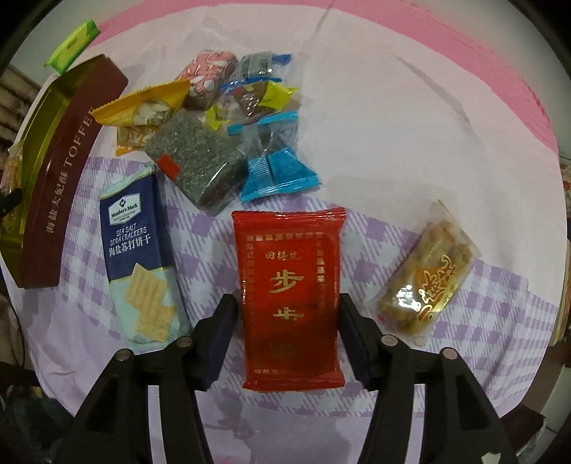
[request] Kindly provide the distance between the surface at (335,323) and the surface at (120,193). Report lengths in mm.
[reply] ~153 millimetres.
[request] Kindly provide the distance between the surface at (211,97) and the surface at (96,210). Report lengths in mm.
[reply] ~127 millimetres.
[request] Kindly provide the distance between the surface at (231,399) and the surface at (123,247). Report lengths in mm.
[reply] ~124 millimetres.
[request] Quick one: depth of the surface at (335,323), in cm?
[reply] ~10.0 centimetres.
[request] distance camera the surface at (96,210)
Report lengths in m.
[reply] ~0.132 metres.
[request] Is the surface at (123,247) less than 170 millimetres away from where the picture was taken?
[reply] Yes.
